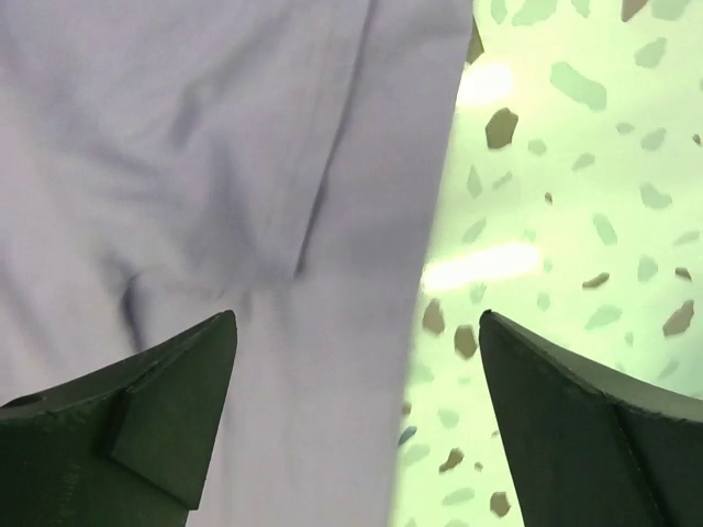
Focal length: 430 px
(1) In terms of depth, which comes first from the camera: pixel x=80, y=302 or pixel x=287, y=81? Answer in a sentence.
Solution: Looking at pixel x=80, y=302 and pixel x=287, y=81, the camera sits closer to pixel x=287, y=81.
(2) Estimate the camera's range to pixel x=448, y=121. I need it in cm. Answer in a sentence.
Solution: The distance from the camera to pixel x=448, y=121 is 20.3 centimetres.
(3) Can you tell how far pixel x=140, y=425 is from the camera in cm? Answer in a sentence.
Solution: In camera coordinates, pixel x=140, y=425 has a depth of 8.4 centimetres.
(4) Quick one: depth of pixel x=426, y=399 in cm? Answer in a sentence.
Solution: Pixel x=426, y=399 is at a depth of 25.0 centimetres.
(5) What's the camera depth reading for pixel x=529, y=313 in cm? Answer in a sentence.
Solution: The photo places pixel x=529, y=313 at a depth of 23.3 centimetres.
(6) distance from pixel x=456, y=18 to pixel x=287, y=81 in cm? Answer in a sentence.
Solution: distance from pixel x=456, y=18 to pixel x=287, y=81 is roughly 8.1 centimetres
(7) distance from camera to pixel x=456, y=18 in cm? Answer in a sentence.
Solution: In camera coordinates, pixel x=456, y=18 has a depth of 19.0 centimetres.
